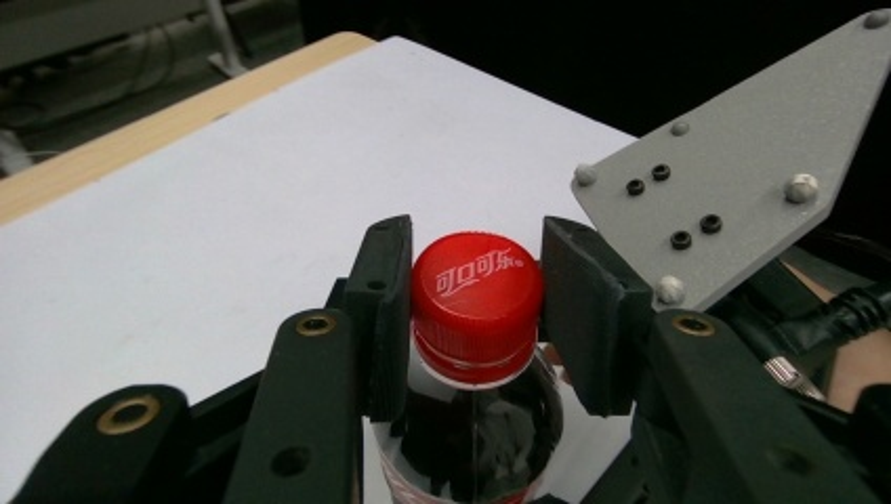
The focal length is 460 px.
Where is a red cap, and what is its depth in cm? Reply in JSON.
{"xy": [478, 288], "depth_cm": 9.7}
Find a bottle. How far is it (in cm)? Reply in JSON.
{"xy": [469, 444], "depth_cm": 11.6}
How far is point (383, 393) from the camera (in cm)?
8.1
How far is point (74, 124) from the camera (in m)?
1.40
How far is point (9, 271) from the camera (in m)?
0.35
